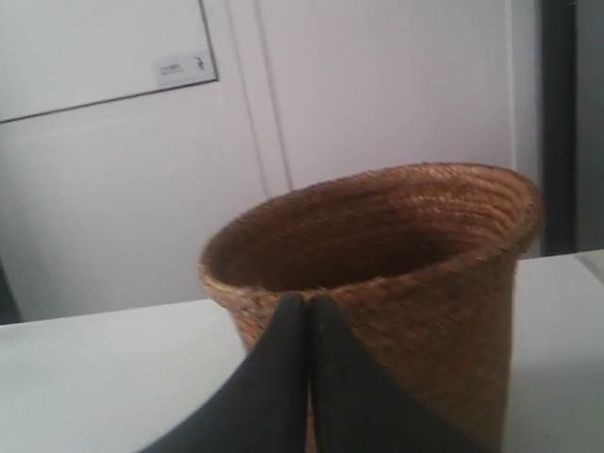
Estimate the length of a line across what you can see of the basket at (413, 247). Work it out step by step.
True size ≈ 22.7 cm
Edge pixels: (202, 255), (510, 310)
Size in the image = √((510 − 202)² + (310 − 255)²) = 313 px
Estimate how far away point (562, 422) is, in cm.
44.5
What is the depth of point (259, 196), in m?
1.213
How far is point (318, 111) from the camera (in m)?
1.128
